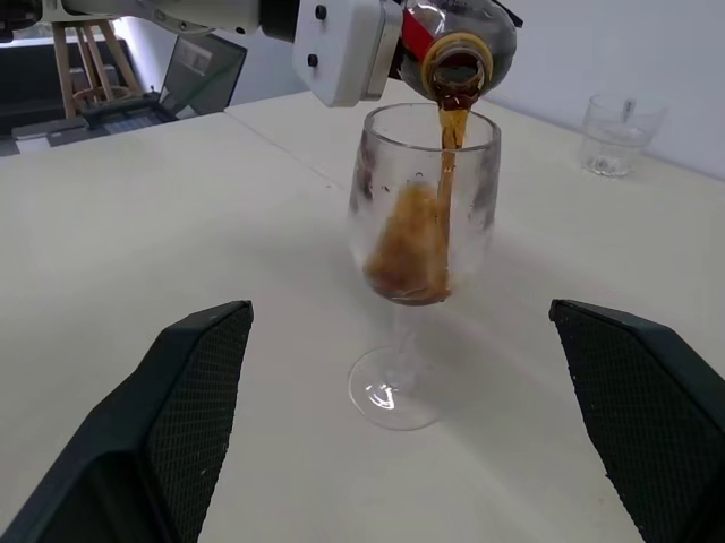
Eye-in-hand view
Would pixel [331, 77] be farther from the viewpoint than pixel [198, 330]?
Yes
